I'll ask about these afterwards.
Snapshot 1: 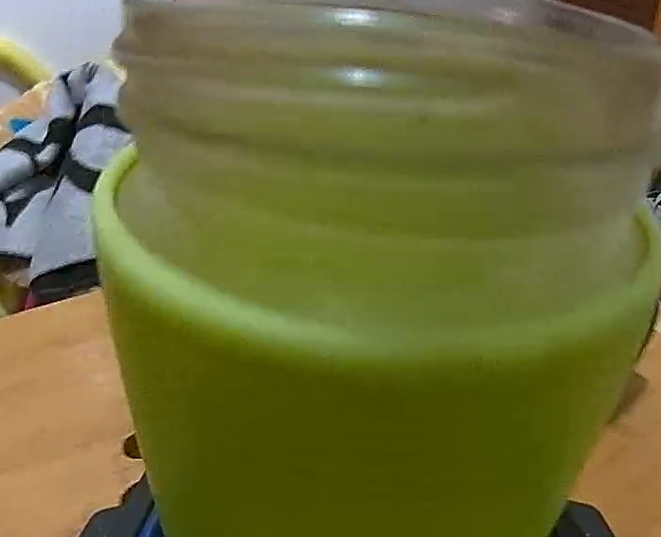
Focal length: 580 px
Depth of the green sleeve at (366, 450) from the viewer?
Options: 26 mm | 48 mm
48 mm
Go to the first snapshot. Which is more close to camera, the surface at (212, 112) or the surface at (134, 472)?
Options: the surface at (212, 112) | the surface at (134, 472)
the surface at (212, 112)
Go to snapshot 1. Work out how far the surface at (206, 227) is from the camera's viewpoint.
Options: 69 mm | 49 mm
49 mm
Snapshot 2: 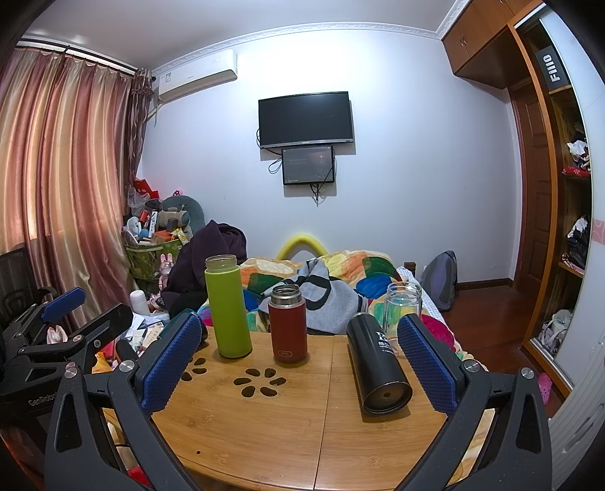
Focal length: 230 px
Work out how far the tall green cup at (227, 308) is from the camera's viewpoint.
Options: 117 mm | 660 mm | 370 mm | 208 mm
370 mm
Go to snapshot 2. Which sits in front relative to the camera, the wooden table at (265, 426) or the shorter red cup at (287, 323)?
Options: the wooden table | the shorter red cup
the wooden table
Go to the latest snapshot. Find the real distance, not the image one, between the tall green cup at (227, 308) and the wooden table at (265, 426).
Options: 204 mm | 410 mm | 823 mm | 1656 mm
204 mm
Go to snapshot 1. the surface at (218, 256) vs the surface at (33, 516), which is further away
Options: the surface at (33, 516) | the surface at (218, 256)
the surface at (33, 516)
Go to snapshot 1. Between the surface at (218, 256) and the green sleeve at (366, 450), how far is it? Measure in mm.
21 mm
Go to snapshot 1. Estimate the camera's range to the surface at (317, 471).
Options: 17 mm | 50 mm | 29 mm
50 mm
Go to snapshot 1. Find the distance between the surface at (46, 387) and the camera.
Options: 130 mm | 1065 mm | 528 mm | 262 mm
262 mm
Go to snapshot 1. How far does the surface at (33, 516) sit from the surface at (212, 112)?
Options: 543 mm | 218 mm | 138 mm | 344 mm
218 mm
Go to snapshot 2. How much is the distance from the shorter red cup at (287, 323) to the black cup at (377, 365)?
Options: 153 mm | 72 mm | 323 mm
153 mm
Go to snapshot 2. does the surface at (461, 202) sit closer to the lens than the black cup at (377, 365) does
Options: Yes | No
No
